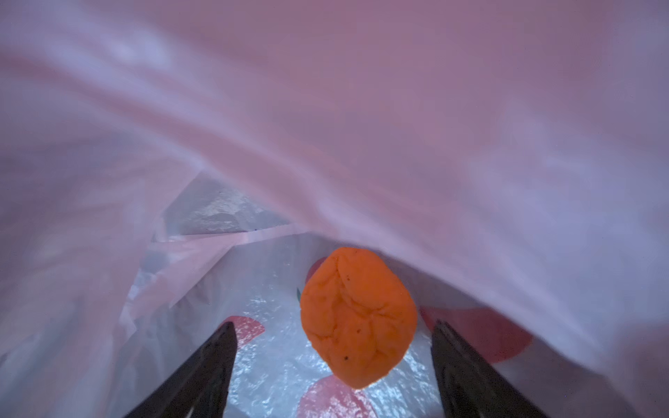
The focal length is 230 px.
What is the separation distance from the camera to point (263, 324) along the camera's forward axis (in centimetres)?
15.2

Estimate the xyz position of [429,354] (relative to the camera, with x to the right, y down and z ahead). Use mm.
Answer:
(58, 83, 138)

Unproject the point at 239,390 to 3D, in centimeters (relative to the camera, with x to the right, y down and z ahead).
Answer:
(-5.6, 10.8, 14.5)

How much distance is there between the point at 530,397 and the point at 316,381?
0.12m

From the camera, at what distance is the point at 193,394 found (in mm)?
68

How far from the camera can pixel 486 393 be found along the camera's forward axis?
64 millimetres

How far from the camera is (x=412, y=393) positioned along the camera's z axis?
0.14m

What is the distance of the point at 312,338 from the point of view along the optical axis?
11.7cm

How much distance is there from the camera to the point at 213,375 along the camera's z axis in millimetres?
77

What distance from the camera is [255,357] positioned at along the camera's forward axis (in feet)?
0.48

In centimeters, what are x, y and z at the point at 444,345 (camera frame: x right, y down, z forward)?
(4.1, 4.8, 8.5)

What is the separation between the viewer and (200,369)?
0.07 meters

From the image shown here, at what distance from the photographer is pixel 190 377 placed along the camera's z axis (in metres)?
0.07

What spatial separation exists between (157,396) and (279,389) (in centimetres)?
10.3

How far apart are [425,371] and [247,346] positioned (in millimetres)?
109
